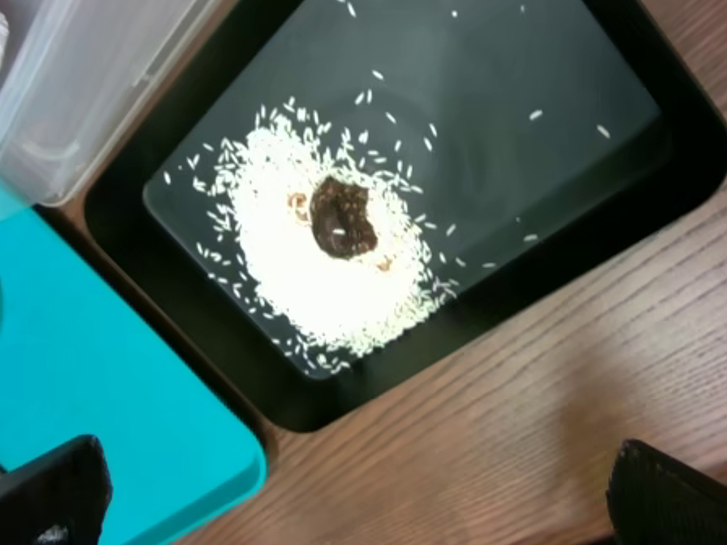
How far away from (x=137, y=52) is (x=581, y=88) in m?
0.21

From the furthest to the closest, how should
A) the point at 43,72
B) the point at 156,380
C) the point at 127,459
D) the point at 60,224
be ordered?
1. the point at 127,459
2. the point at 156,380
3. the point at 60,224
4. the point at 43,72

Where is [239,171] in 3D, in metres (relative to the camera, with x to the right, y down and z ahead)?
(-0.069, -0.057, 0.294)

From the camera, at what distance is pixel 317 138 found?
27.5cm

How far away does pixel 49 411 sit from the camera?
429 millimetres

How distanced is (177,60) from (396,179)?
13.1cm

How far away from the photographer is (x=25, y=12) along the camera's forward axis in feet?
0.92

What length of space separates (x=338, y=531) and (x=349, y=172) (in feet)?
0.94

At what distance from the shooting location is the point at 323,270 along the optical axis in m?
0.31

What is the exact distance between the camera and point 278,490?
405mm

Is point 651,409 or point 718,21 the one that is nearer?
point 718,21

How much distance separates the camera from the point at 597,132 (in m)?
0.24

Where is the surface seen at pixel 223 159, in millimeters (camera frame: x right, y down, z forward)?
(-78, -63, 294)

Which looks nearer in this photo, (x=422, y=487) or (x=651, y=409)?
(x=651, y=409)

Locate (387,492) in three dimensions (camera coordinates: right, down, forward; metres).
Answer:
(0.017, 0.158, 0.377)

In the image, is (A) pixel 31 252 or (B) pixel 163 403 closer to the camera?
(A) pixel 31 252

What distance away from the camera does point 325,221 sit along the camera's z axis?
269 mm

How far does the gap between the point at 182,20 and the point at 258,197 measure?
3.79 inches

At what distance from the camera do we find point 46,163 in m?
0.27

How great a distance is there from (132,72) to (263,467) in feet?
0.88

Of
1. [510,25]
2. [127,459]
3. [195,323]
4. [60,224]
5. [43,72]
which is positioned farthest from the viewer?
[127,459]

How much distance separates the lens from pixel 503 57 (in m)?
0.24

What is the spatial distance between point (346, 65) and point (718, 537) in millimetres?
238
